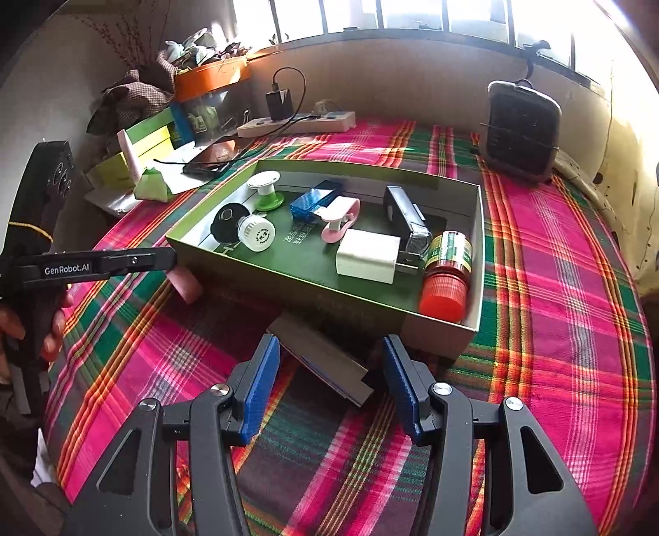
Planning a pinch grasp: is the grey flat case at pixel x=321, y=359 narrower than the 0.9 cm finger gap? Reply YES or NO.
NO
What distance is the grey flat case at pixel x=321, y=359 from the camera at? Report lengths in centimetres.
13.4 cm, roughly.
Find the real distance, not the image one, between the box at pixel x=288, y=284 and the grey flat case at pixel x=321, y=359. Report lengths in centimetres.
About 4.7 cm apart.
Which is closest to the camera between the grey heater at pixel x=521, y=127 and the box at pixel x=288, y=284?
The box is nearer.
